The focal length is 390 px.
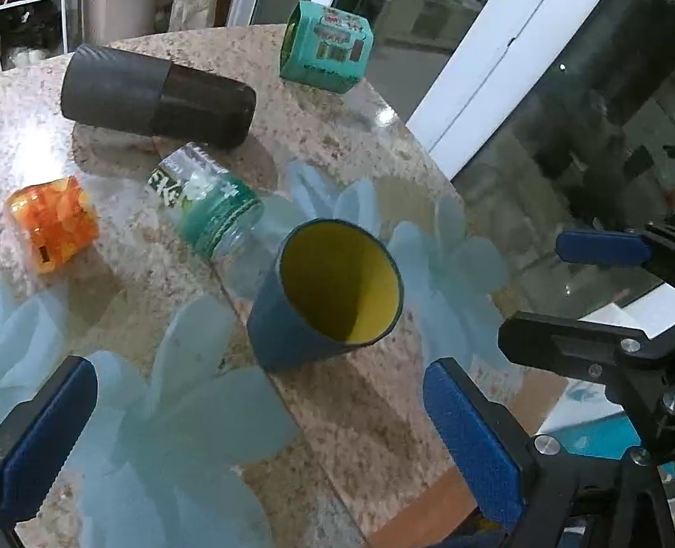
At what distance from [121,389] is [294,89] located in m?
0.395

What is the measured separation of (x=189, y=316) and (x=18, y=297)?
0.462 feet

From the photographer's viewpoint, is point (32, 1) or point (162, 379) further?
point (32, 1)

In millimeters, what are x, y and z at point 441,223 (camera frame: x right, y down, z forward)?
(124, -57, 447)

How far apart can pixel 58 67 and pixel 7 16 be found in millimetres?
1386

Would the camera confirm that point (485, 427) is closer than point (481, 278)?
Yes

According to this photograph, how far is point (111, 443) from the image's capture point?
0.718 feet

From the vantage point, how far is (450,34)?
94.54 inches

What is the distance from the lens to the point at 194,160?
0.269 m

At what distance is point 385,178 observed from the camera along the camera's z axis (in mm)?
440

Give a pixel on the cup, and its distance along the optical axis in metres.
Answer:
(326, 301), 0.276 metres

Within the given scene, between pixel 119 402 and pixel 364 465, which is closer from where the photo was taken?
pixel 119 402

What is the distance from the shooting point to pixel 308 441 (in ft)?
0.920

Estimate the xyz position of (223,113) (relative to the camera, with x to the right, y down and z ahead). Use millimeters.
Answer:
(-98, -143, 315)

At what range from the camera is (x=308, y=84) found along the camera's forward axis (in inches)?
17.93

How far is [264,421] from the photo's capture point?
0.897 ft

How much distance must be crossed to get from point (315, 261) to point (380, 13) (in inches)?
87.81

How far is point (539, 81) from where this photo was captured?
1.987ft
